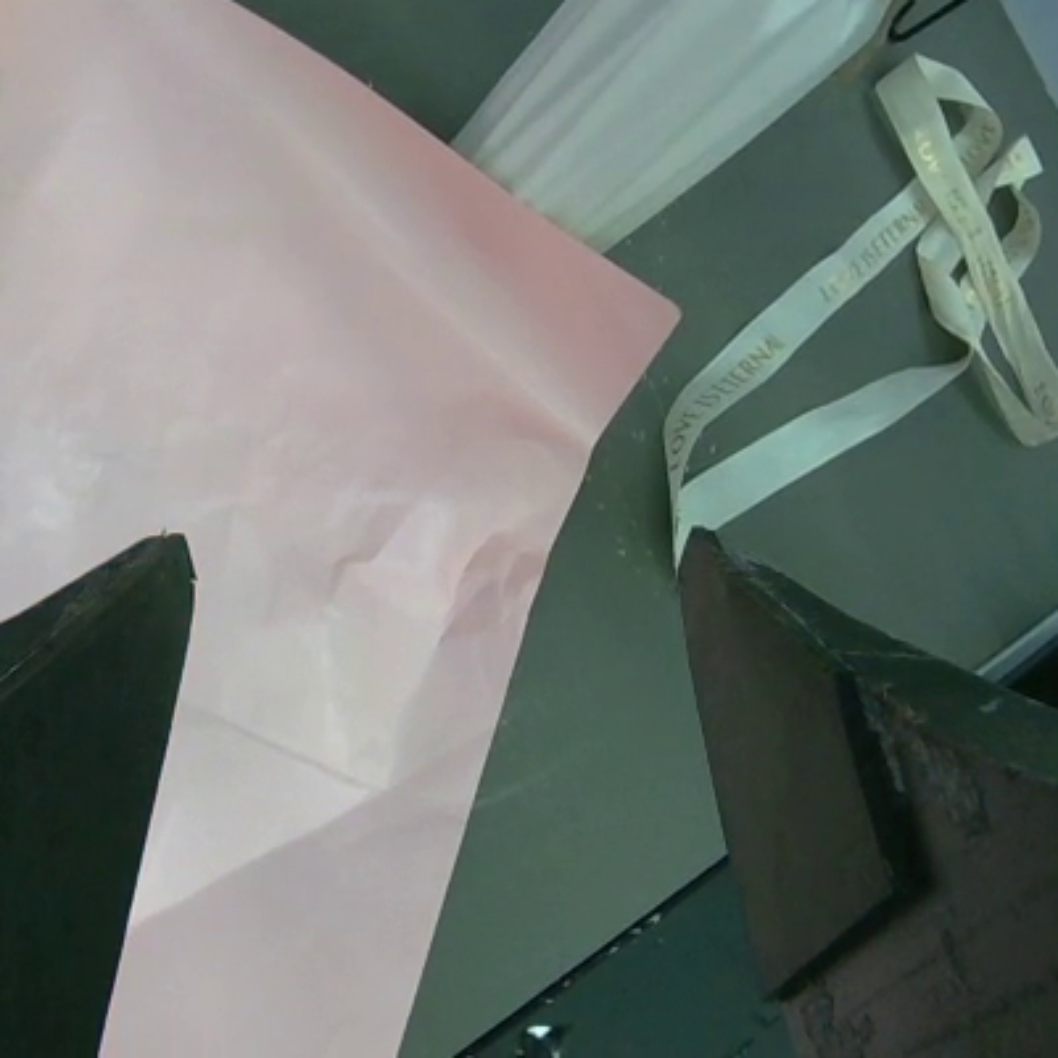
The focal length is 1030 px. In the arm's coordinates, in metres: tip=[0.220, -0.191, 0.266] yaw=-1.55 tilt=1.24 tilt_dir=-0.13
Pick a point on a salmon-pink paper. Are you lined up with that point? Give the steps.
Salmon-pink paper: pixel (186, 291)
Where the gripper would land if lowered straight down: (170, 694)
Error right in the image: about -0.008 m
Error up in the image: about 0.154 m
Image right, in the arm's axes = (cos(yaw), sin(yaw)) = (cos(-1.55), sin(-1.55)) = (0.021, -1.000)
Image up, in the arm's axes = (-sin(yaw), cos(yaw)) = (1.000, 0.021)
Move = error right * image right + error up * image up = -0.008 * (0.021, -1.000) + 0.154 * (1.000, 0.021) = (0.154, 0.011) m
Target = tip + move = (0.220, -0.191) + (0.154, 0.011) = (0.374, -0.180) m
Distance to move = sqrt(0.154^2 + 0.011^2) = 0.154 m
Lined up (within 0.02 m)? 0.154 >= 0.02, so no
